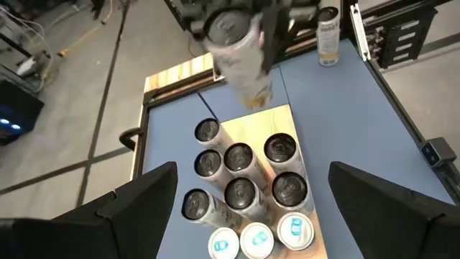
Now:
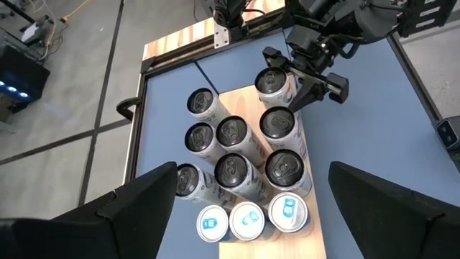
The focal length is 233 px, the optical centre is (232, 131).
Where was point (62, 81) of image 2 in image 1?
[57, 113]
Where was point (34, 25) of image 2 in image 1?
[31, 59]
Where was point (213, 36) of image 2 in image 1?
[211, 69]
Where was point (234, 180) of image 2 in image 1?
[242, 203]
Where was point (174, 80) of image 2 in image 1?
[175, 110]
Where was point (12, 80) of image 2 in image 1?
[5, 114]
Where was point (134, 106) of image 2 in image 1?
[136, 136]
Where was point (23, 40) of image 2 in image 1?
[19, 74]
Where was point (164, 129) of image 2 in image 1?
[166, 157]
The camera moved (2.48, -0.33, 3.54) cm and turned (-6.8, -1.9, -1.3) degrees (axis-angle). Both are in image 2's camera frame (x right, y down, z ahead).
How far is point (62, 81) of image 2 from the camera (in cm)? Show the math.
In image 1: (57, 113)
Lens distortion: small
Without the rotation = (57, 113) rotated by (6.8, 1.9, 1.3) degrees = (67, 82)
Parallax in x = 67 - 62 = 5 px, too small to triangulate
Depth by eye: about 274.5 cm
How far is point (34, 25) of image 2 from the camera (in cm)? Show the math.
In image 1: (31, 59)
Lens distortion: small
Without the rotation = (31, 59) rotated by (6.8, 1.9, 1.3) degrees = (37, 25)
Parallax in x = 37 - 34 = 3 px, too small to triangulate
Depth by eye: about 337.3 cm
